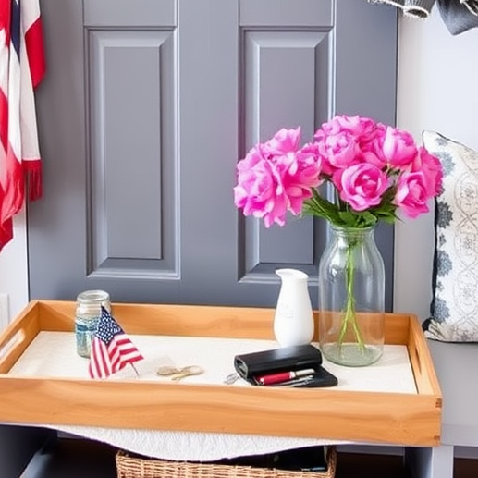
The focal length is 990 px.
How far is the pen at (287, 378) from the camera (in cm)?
193.0
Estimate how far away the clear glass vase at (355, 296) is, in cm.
206.2
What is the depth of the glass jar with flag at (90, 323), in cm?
215.0
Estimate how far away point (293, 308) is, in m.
2.078
